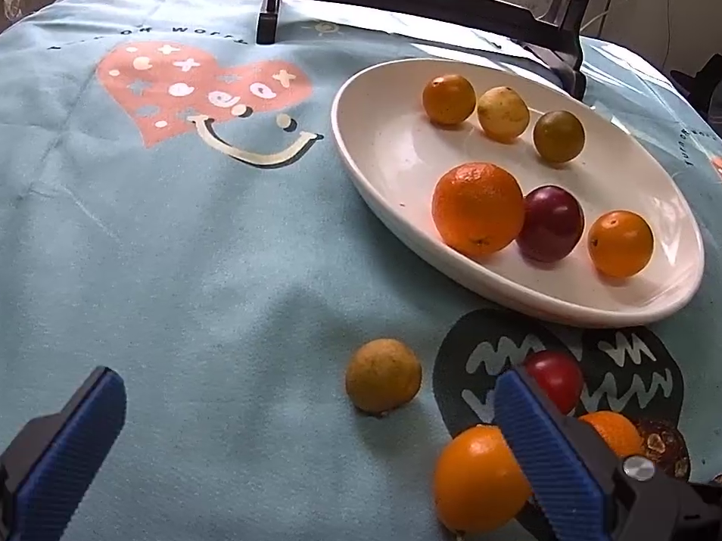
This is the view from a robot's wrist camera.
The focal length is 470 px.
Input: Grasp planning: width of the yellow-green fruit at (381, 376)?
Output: 0.028 m
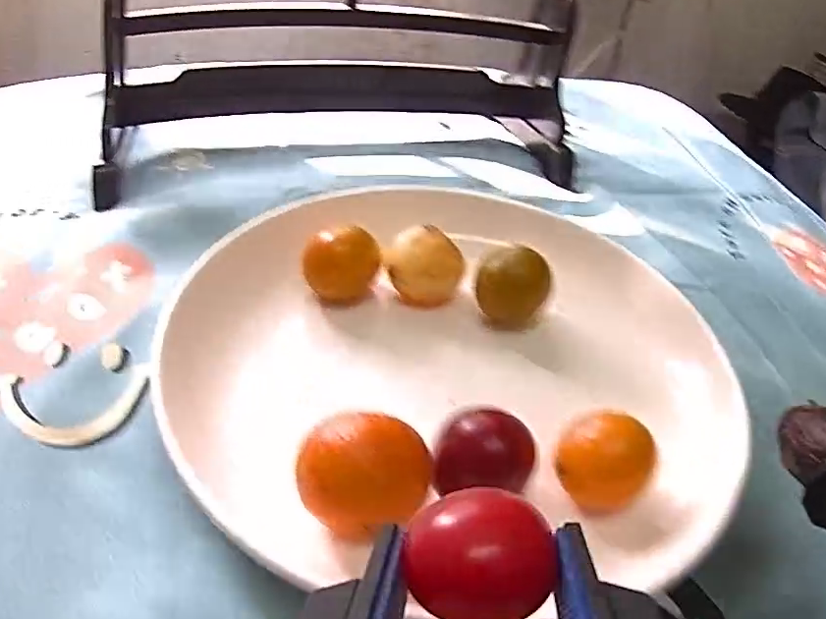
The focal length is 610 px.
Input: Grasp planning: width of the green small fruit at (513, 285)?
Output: 0.039 m
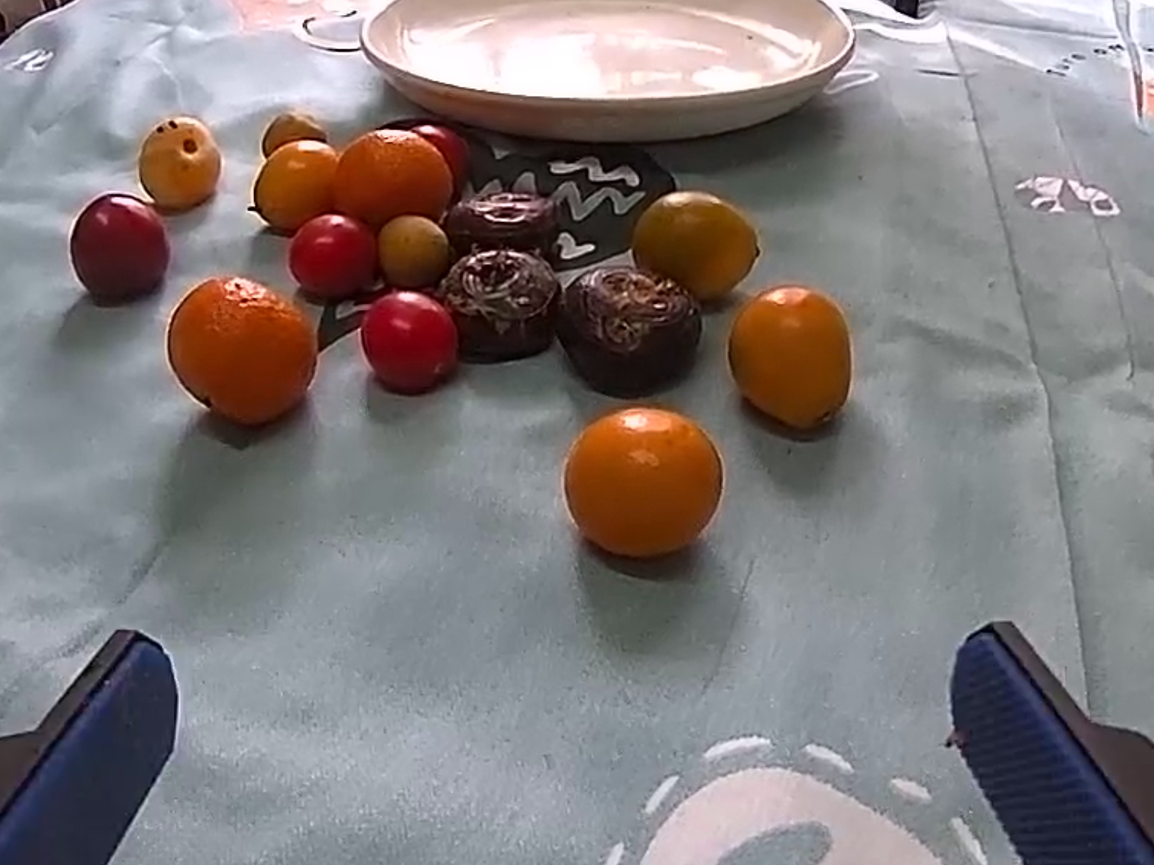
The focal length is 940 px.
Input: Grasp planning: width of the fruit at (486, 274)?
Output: 0.036 m
